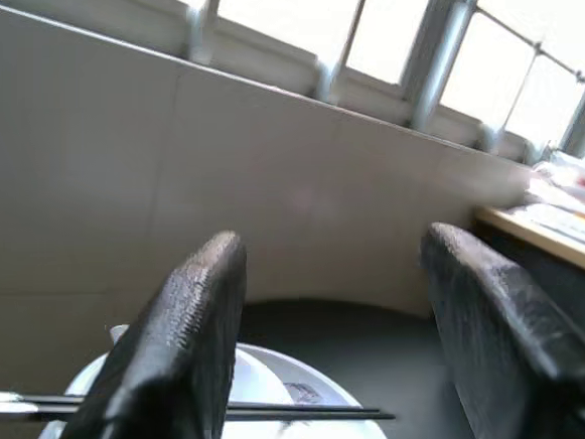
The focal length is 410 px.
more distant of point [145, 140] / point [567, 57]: point [567, 57]
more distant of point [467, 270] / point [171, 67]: point [171, 67]
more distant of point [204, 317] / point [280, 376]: point [280, 376]
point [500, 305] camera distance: 65 mm
